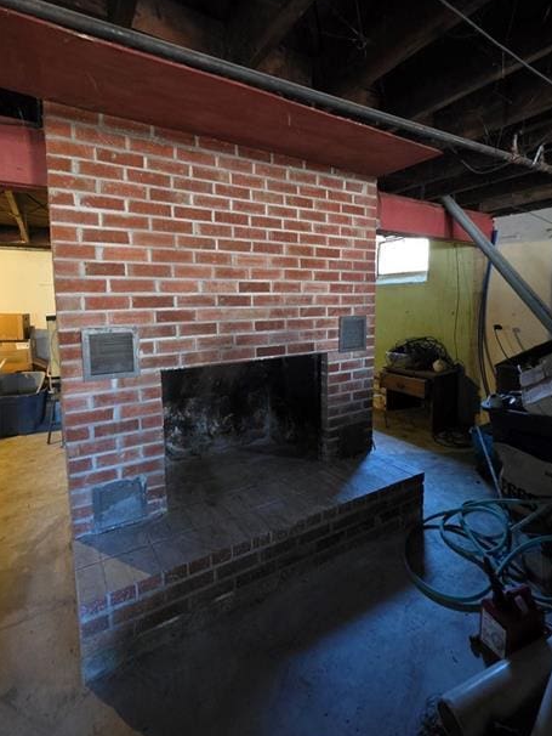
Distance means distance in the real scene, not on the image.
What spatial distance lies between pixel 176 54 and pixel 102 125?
2.29 feet

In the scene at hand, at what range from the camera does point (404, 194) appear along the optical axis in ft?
10.4

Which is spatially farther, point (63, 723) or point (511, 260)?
point (511, 260)

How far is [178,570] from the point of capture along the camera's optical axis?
160 centimetres

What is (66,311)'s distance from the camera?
1.54 meters

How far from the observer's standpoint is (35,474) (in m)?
3.17

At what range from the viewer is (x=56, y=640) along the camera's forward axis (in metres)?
1.65

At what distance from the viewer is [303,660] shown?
5.12ft

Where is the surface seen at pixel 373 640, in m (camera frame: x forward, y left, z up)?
(1.66, -0.42, -1.16)

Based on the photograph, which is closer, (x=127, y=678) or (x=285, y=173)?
(x=127, y=678)

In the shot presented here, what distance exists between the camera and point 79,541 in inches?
67.4

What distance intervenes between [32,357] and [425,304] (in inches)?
226

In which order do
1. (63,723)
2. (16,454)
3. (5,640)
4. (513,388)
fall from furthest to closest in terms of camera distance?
1. (16,454)
2. (513,388)
3. (5,640)
4. (63,723)

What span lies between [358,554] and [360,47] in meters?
2.49

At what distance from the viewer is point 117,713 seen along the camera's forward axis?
136 cm

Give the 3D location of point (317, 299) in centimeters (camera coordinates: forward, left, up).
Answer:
(225, -26, 45)

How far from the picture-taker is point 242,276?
195 cm

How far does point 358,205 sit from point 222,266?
1086mm

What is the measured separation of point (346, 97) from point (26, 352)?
215 inches

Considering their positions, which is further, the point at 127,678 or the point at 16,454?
the point at 16,454

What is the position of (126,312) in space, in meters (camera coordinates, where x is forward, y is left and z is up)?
(1.67, 0.72, 0.27)

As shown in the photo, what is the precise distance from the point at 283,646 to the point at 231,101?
2.26m

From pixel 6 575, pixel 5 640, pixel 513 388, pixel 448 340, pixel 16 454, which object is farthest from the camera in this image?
pixel 448 340
